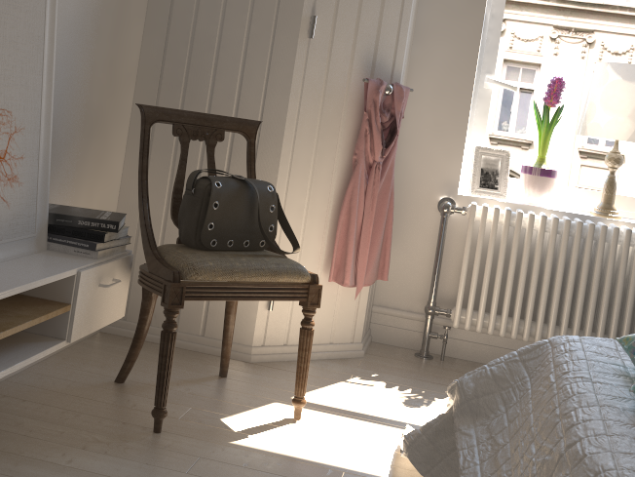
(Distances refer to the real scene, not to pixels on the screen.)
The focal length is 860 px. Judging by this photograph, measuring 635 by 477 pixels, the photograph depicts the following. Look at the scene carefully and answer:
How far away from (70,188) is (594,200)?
228 centimetres

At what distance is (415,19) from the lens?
3.63 m

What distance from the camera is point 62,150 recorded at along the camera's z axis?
9.17 ft

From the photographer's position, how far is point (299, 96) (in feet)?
10.4

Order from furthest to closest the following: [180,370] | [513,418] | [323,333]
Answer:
[323,333] → [180,370] → [513,418]

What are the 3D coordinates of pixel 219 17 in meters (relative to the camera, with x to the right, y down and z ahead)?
(-0.37, -0.83, 3.17)

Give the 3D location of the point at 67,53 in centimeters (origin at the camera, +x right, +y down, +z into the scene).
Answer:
(-80, -59, 269)

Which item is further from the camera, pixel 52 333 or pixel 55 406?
pixel 55 406

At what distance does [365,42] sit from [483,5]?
658 mm

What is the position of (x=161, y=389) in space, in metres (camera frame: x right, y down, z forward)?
(-0.43, 0.41, 2.47)

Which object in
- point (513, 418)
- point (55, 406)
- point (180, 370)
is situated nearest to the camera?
point (513, 418)

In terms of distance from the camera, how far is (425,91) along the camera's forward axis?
3699mm

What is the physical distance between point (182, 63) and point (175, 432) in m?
1.39

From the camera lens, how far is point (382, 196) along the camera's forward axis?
137 inches

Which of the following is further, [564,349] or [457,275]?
[457,275]

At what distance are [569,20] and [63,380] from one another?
260 centimetres

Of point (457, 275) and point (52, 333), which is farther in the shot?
point (457, 275)

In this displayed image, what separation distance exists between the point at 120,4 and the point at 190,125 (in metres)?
0.53

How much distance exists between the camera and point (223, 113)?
3209 millimetres

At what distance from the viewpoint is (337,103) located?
3281mm

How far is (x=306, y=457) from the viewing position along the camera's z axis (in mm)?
2482

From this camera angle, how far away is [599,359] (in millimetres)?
1919

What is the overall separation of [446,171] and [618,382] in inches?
80.6
